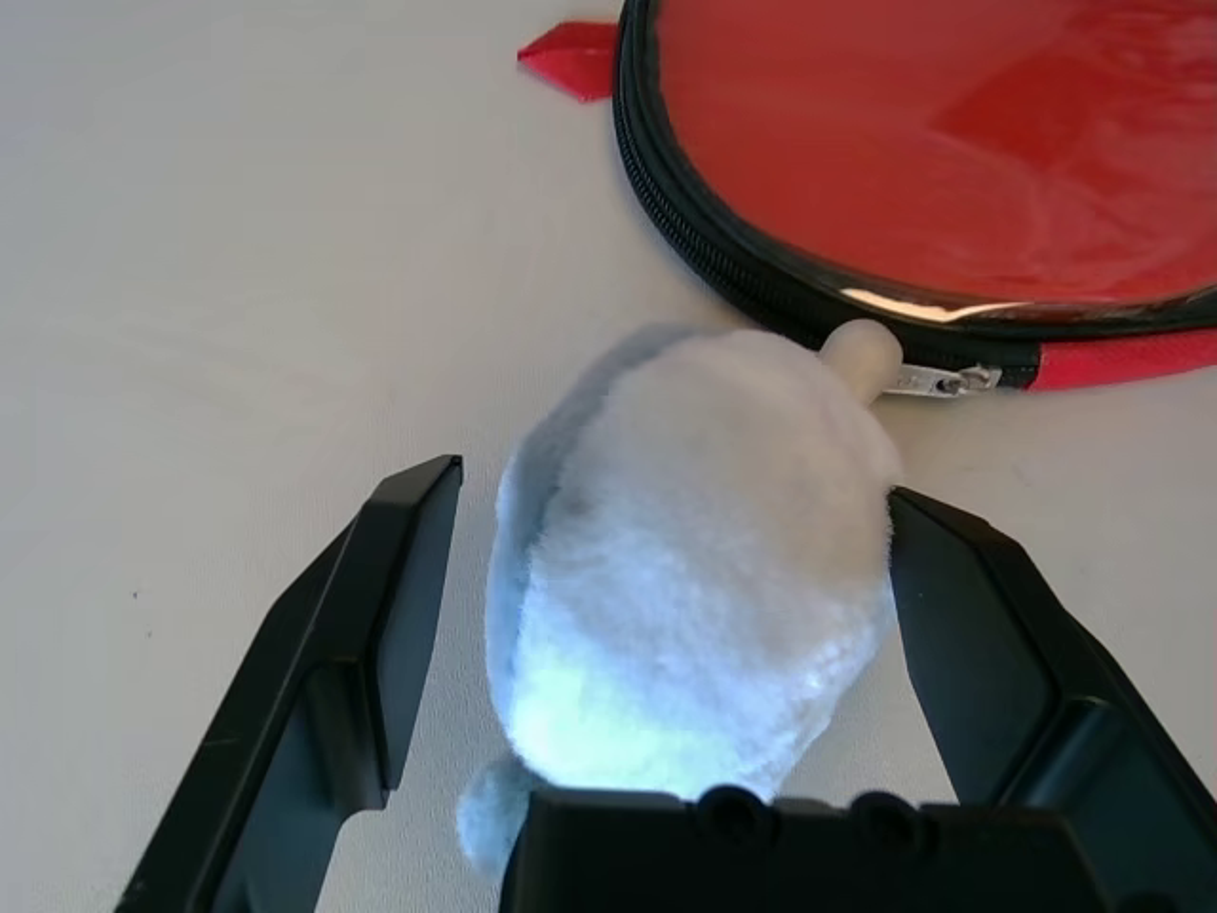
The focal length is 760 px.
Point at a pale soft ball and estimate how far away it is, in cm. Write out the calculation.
Pixel: (693, 562)
Edges: (487, 589), (892, 610)
Apparent size = √((892 - 487)² + (610 - 589)²) = 406 px
Real size ≈ 6.6 cm
Depth = focal length · real size / apparent size = 760 · 6.6 / 406 = 12.4 cm
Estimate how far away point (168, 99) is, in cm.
23.4
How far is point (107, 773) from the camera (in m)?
0.174
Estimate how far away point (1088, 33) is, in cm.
18.9
